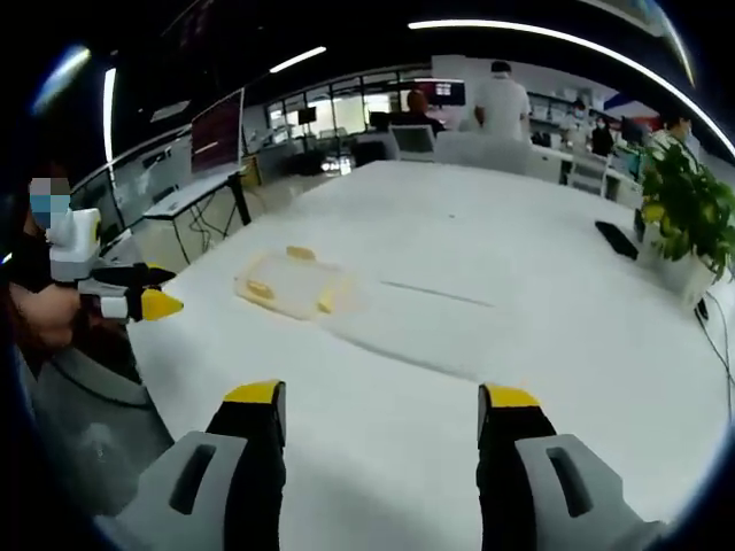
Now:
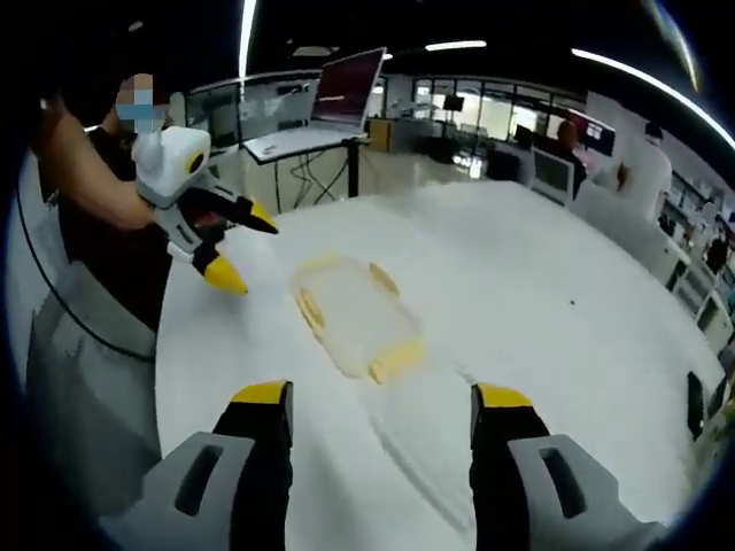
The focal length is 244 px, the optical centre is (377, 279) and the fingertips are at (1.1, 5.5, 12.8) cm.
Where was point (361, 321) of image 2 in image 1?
[298, 285]
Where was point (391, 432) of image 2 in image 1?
[355, 335]
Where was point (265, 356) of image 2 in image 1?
[239, 342]
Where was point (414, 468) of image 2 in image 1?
[385, 349]
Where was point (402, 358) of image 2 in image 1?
[339, 293]
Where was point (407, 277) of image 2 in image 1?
[317, 248]
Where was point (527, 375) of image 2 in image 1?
[445, 272]
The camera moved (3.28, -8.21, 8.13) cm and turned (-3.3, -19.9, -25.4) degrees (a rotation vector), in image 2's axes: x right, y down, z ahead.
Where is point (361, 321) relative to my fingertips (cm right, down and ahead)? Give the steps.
Match in image 1: (298, 285)
Lens distortion: small
Without the rotation = (298, 285) rotated by (3.3, 19.9, 25.4) degrees = (390, 256)
Shift in y = 256 - 321 = -65 px
Pixels from centre = 256 - 279 = -23 px
Depth = (focal length * move down - pixels from centre * move ahead) / shift = (244 * (-8.21) - (-23) * 8.13) / (-65) = (-2003.24 - (-186.99)) / (-65) = -1816.25 / (-65) = 27.9 cm
Right of the camera = (x - centre x) * depth / focal length = (361 - 377) * 27.9 / 244 = -1.8 cm
Down from the camera = (y - centre y) * depth / focal length = (321 - 279) * 27.9 / 244 = 4.8 cm
From the fingertips = (right, down, depth) - fingertips = (-1.8, 4.8, 27.9) - (1.1, 5.5, 12.8) = (-2.9, -0.7, 15.1) cm
Between the fingers? no
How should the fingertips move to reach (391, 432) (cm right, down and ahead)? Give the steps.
Match in image 1: (355, 335)
Lens distortion: too large to triangulate
Estimated depth ~ 18.1 cm
Right of the camera ~ 1.2 cm
Down from the camera ~ 13.2 cm
From the fingertips = (right, down, depth) - fingertips = (1.2, 13.2, 18.1) - (1.1, 5.5, 12.8) = (0.1, 7.7, 5.3) cm
Between the fingers? no
